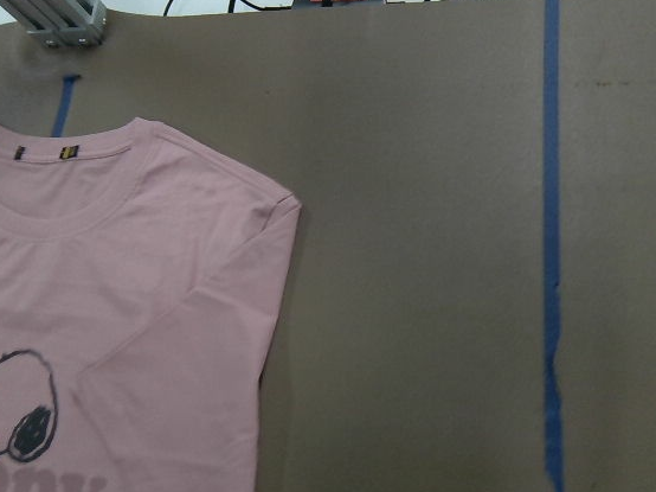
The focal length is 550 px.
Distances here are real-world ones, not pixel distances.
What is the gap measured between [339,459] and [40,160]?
1.129 feet

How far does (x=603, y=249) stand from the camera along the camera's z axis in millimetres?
345

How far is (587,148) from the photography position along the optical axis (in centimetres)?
36.4

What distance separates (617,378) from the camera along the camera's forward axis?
12.71 inches

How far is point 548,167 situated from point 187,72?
297mm

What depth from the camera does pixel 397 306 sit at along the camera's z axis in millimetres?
365

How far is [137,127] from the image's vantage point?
0.452 metres

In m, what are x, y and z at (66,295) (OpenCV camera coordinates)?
(-0.199, 0.038, 0.425)

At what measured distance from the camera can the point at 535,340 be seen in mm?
339

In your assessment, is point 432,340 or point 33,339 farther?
point 33,339

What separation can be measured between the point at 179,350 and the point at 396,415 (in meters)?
0.158

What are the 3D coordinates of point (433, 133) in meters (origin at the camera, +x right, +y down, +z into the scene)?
(0.077, -0.082, 0.393)

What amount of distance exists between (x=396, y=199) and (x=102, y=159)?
245 mm

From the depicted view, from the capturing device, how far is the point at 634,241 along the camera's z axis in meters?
0.342

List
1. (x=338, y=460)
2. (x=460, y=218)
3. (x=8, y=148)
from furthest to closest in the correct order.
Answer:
(x=8, y=148)
(x=460, y=218)
(x=338, y=460)

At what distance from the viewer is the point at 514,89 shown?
0.388 m

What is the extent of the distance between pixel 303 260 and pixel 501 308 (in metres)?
0.138

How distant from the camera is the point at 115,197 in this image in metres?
0.440

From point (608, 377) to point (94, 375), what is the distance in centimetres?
34.5

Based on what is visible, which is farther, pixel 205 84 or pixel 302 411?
pixel 205 84

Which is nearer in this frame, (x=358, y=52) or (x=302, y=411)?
(x=302, y=411)

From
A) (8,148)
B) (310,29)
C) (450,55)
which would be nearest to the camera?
(450,55)

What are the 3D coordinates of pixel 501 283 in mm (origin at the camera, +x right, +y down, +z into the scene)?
(113, 25, 354)
